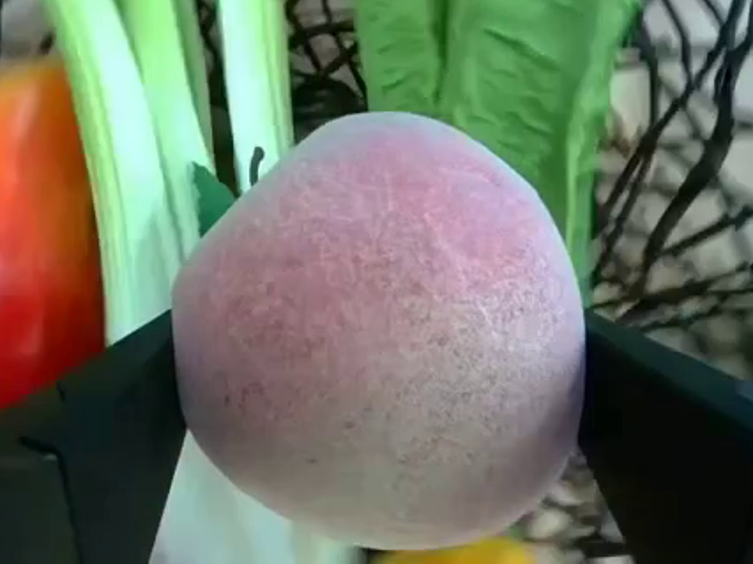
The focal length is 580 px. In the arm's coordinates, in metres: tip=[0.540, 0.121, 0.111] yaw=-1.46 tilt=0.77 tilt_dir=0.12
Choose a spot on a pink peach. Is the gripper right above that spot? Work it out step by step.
Pink peach: at (380, 327)
Going straight down, the gripper lands at: (394, 345)
Offset right in the image ≈ -0.005 m
Offset up in the image ≈ -0.006 m (measured parallel to the ground, though from here the point appears above the landing spot)
Image right, in the arm's axes = (cos(yaw), sin(yaw)) = (cos(-1.46), sin(-1.46)) = (0.111, -0.994)
Image up, in the arm's axes = (-sin(yaw), cos(yaw)) = (0.994, 0.111)
Move = offset right × image right + offset up × image up = -0.005 × (0.111, -0.994) + (-0.006) × (0.994, 0.111) = (-0.007, 0.004) m
Target = tip + move = (0.540, 0.121) + (-0.007, 0.004) = (0.533, 0.125) m
Length of the move = √((-0.007)² + 0.004²) = 0.008 m
Lined up (within 0.02 m)? 0.008 < 0.02, so yes
